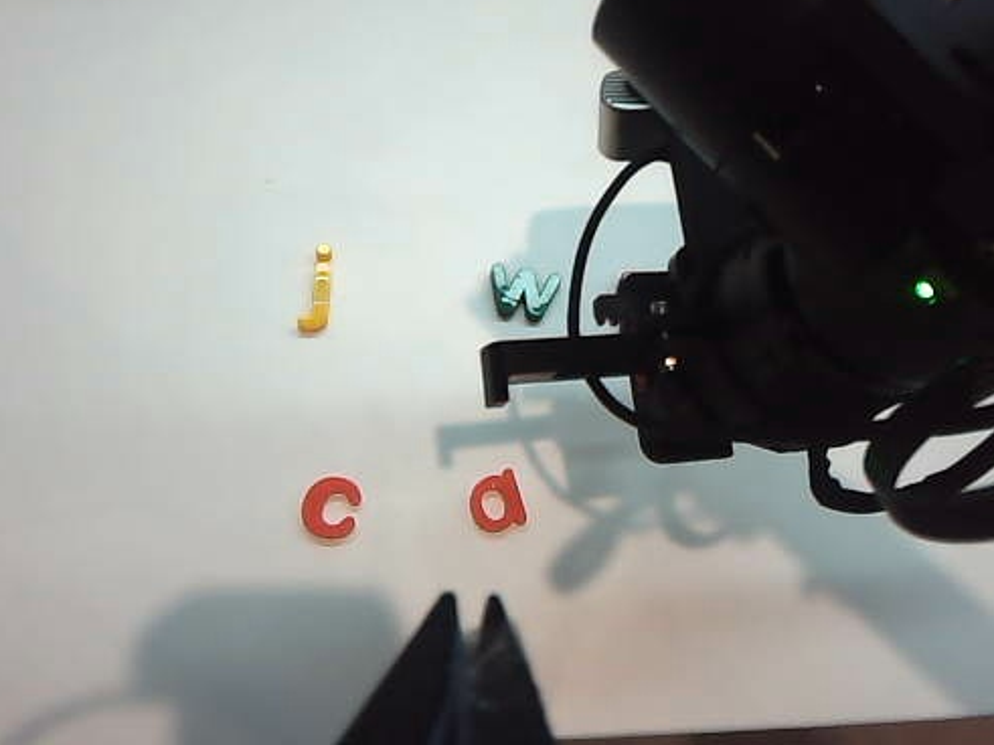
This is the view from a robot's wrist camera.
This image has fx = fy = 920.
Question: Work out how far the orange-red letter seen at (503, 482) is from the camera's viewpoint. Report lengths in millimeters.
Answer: 383 mm

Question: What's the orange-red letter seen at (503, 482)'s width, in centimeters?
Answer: 2.2 cm

